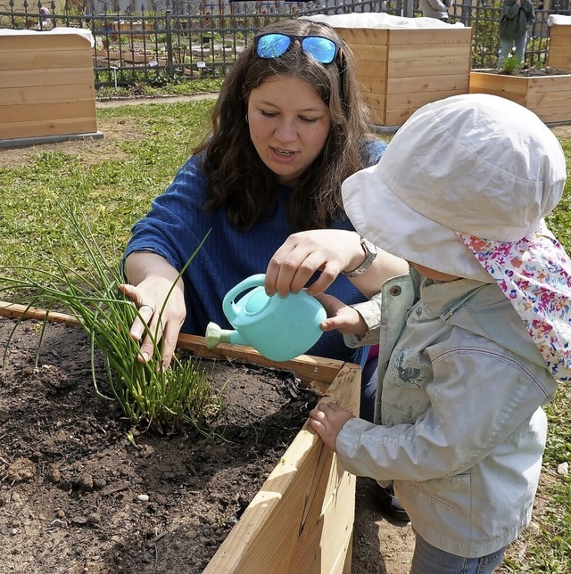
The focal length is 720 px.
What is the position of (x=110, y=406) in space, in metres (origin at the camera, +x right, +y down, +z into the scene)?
(-0.40, 0.27, 1.65)

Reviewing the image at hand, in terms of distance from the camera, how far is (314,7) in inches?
525

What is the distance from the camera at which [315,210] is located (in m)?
2.09

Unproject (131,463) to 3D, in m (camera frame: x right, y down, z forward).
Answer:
(-0.32, 0.36, 1.48)

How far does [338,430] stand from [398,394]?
142mm

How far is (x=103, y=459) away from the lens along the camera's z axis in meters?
1.48

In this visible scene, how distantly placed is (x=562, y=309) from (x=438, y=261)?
0.23 m

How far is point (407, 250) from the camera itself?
4.08 feet

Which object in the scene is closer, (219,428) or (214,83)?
(219,428)

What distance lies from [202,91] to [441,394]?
9.96m

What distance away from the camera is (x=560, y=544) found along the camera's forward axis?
7.02ft

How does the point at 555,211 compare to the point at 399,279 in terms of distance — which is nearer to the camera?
the point at 399,279

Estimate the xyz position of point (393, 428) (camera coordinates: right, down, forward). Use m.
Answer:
(0.21, 0.28, 1.41)

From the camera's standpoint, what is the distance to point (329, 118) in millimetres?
1998

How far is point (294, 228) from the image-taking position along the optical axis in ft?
7.02

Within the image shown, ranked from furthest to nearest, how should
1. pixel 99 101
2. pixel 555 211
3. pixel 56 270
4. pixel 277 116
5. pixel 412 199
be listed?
pixel 99 101, pixel 555 211, pixel 56 270, pixel 277 116, pixel 412 199

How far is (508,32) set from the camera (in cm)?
1068

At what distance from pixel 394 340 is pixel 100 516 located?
2.22 feet

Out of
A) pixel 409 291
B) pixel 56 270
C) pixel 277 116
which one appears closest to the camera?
pixel 409 291

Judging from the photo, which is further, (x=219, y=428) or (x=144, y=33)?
(x=144, y=33)

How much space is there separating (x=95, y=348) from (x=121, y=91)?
9.09 metres

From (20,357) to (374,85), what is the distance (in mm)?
6545

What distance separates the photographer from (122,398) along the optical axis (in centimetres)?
165
